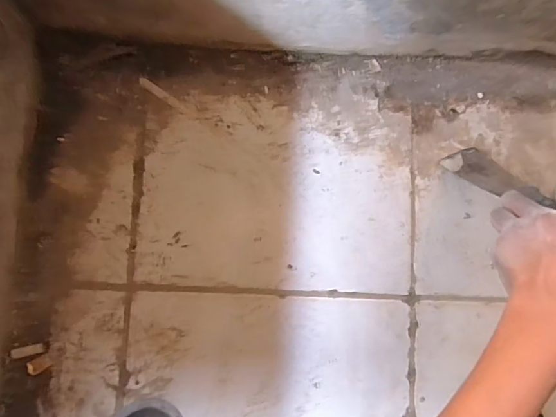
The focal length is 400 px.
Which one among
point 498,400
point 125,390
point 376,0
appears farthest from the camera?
point 125,390

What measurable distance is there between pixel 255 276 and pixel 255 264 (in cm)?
1.2

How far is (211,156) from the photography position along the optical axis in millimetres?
430

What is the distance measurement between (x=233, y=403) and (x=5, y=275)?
255mm

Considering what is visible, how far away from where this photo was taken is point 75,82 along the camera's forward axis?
0.42 meters

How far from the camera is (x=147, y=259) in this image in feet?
1.36

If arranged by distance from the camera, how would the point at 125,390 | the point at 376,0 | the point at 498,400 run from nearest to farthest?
1. the point at 498,400
2. the point at 376,0
3. the point at 125,390

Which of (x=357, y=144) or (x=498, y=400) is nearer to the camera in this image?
(x=498, y=400)

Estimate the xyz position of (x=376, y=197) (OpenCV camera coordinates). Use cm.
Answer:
(11.0, -1.3, 44.4)

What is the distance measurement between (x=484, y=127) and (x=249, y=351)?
37.0 cm

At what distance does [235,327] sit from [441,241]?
247 mm

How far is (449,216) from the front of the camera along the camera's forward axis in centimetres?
45.3

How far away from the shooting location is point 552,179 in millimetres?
472

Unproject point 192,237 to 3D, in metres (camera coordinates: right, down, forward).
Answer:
(-0.091, 0.031, 0.419)

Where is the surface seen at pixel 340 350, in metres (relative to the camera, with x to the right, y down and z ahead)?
(0.066, 0.150, 0.420)

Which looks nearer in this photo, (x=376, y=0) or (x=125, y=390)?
(x=376, y=0)

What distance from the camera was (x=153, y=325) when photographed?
40.7 cm

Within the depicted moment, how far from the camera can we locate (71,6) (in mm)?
371

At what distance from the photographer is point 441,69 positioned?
46.4cm

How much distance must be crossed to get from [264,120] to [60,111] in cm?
21.3

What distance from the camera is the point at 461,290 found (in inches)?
17.41

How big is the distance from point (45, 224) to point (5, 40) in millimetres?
174
